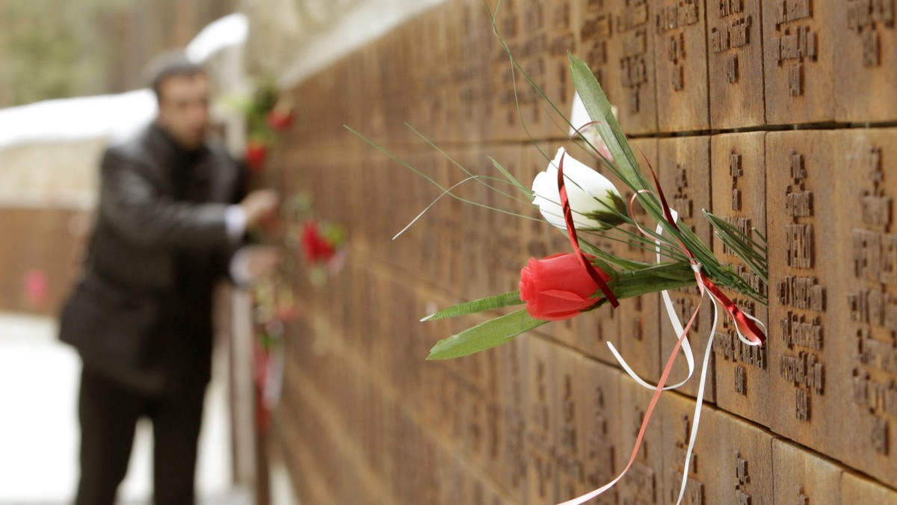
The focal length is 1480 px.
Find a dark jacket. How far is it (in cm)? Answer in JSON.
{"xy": [154, 263], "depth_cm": 433.0}
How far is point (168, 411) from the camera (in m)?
4.59
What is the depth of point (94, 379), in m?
4.29
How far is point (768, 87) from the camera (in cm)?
137.6
